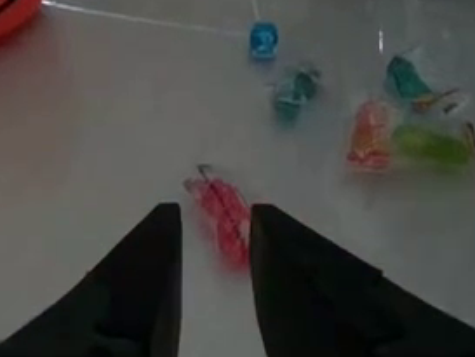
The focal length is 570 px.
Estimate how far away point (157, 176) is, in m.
0.305
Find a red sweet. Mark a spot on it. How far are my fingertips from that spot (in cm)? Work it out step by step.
Where the fingertips would meet: pixel (223, 234), depth ~ 11.0 cm
Red sweet: pixel (218, 209), depth ~ 27.9 cm
Forward = object depth - fingertip depth = 27.9 - 11.0 = 16.9 cm
Right of the fingertips ~ 1.3 cm
Down from the fingertips ~ 1.8 cm
Straight-line distance = sqrt(forward**2 + right**2 + down**2) = sqrt(16.9**2 + 1.3**2 + 1.8**2) = 17.0 cm
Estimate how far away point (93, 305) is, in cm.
6.6
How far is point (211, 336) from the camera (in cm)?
23.5
